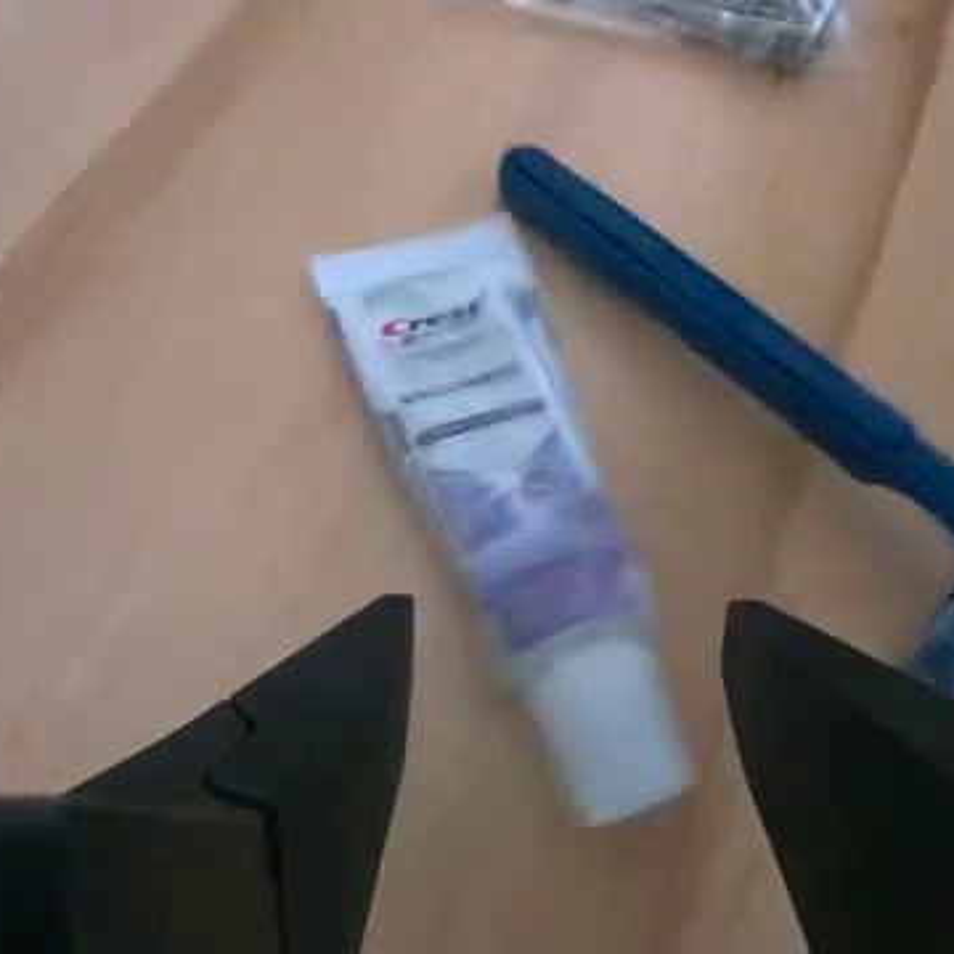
Is my end effector aligned on the small toothpaste tube seen at (433, 300) inside 0.02 meters?
=> No.
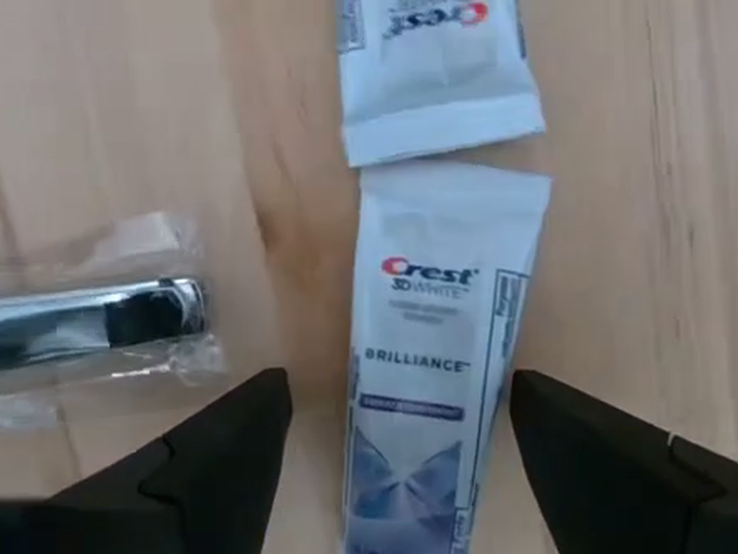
Is my end effector aligned on the white Crest toothpaste tube seen at (451, 215) inside 0.02 meters?
=> No.
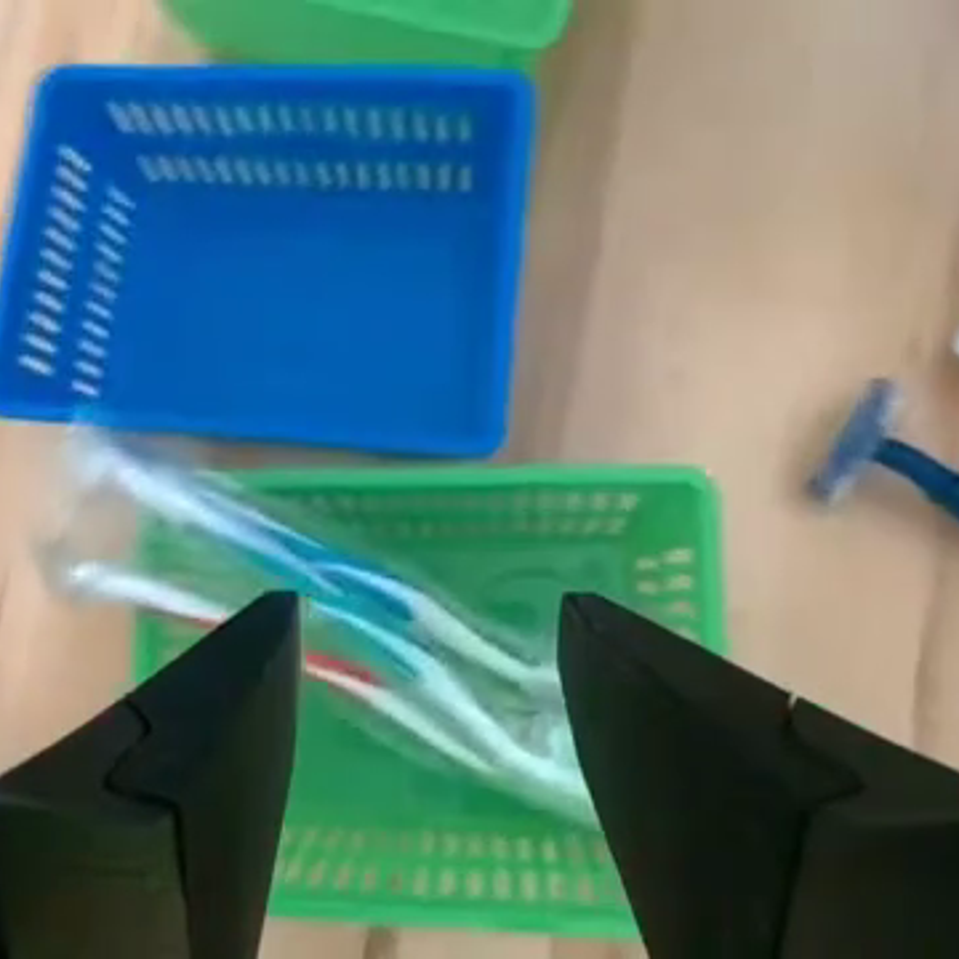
Is my end effector aligned on the blue bin seen at (257, 291) inside 0.02 meters?
=> No.
